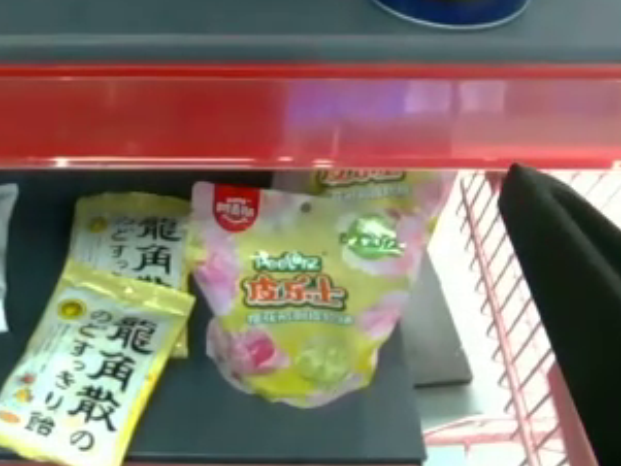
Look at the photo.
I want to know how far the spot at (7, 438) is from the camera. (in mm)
That's 539 millimeters.
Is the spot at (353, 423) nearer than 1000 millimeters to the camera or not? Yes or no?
Yes.
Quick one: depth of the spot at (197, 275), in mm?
The spot at (197, 275) sits about 532 millimeters away.
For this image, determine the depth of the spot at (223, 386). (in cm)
Maybe 61.4 centimeters.
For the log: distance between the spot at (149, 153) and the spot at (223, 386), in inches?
Around 16.0 inches.
